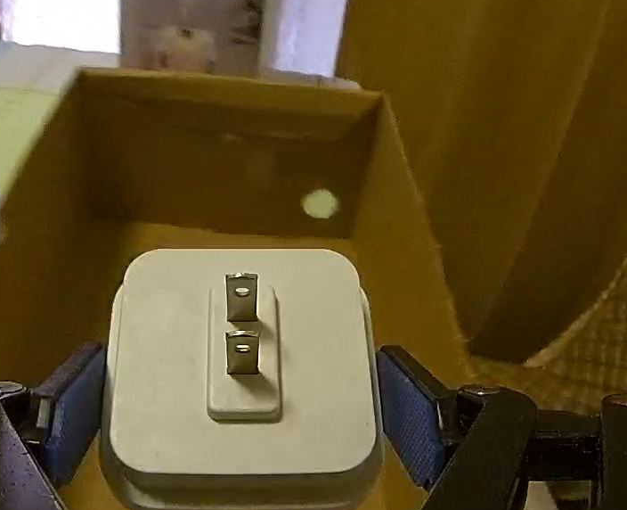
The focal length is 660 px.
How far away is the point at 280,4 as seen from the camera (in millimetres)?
578

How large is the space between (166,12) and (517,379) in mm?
656

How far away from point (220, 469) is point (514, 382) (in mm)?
828

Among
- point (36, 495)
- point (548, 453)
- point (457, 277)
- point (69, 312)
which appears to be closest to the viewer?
point (36, 495)

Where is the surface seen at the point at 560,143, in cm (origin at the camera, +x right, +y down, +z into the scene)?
(31.5, -13.4, 79.6)

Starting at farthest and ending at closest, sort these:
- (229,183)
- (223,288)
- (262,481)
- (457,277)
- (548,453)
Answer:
(457,277), (229,183), (223,288), (262,481), (548,453)

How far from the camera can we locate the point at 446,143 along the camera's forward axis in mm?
797

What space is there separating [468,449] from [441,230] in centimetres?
81.7

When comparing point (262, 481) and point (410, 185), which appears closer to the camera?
point (262, 481)

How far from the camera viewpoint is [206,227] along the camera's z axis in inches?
19.94

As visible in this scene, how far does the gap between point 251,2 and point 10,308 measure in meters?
0.339

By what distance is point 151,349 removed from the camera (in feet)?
0.423

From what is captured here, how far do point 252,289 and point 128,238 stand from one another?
0.374 meters

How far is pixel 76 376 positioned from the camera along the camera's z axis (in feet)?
0.379

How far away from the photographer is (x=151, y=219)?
1.641 feet

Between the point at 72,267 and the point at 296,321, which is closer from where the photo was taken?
the point at 296,321

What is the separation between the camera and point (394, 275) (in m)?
0.397

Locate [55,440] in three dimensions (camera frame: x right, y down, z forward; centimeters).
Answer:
(-4.0, 3.0, 9.8)

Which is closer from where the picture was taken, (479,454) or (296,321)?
(479,454)

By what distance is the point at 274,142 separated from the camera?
46.2cm

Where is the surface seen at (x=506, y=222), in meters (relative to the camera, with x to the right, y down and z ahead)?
(0.261, -0.041, 0.877)

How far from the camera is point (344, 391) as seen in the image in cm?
12.8

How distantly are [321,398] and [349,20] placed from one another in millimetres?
636
